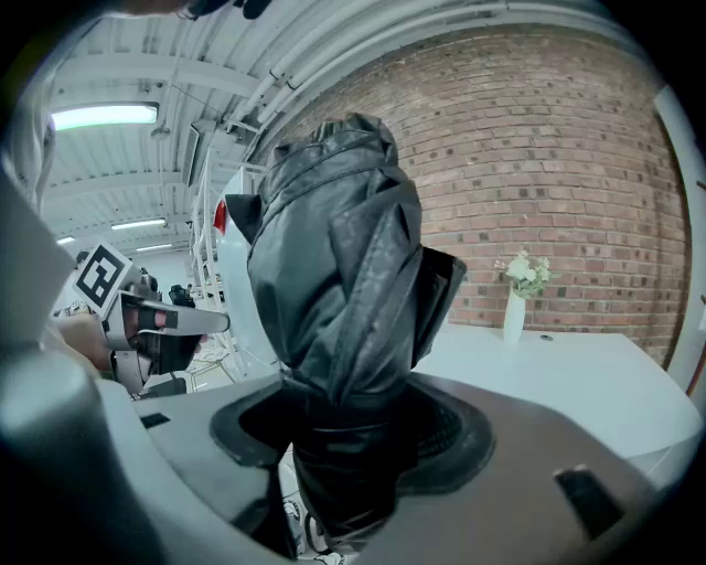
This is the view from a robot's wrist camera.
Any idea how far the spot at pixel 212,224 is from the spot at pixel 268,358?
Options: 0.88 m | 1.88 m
0.88 m
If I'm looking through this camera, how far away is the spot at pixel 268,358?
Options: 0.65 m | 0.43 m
0.65 m
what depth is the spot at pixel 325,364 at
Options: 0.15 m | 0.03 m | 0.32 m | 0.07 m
0.07 m
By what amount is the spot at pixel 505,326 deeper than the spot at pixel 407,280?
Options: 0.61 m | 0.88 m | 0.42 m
0.42 m
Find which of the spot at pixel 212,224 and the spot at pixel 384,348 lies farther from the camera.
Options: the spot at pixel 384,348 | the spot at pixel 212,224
the spot at pixel 212,224
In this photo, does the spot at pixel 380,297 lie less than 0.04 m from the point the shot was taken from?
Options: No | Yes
No
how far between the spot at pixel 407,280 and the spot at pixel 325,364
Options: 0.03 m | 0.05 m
0.05 m
